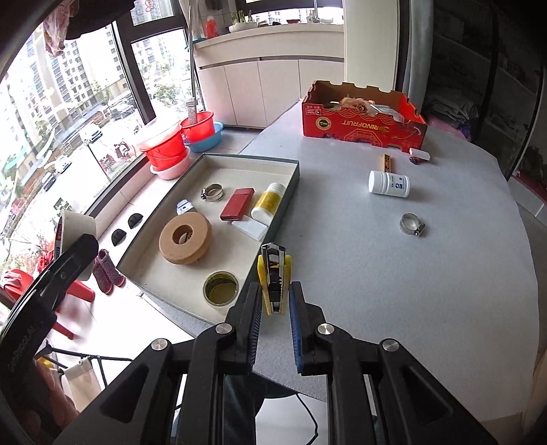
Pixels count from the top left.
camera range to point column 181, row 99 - 1.35 meters
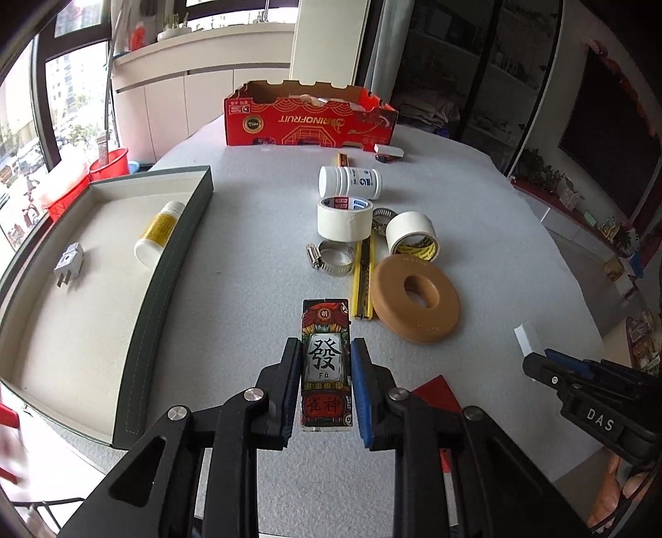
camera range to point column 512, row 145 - 1.12 meters
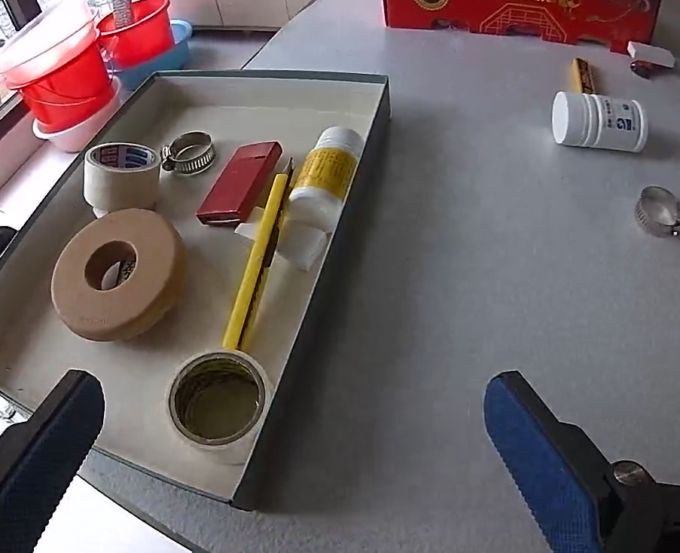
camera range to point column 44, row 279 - 0.27 meters
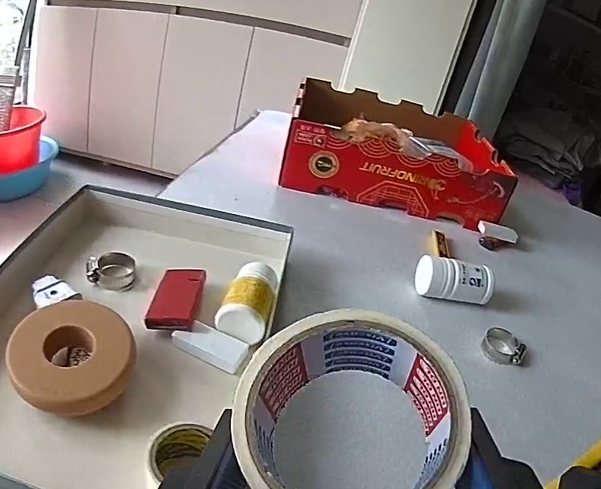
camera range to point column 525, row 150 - 1.22 meters
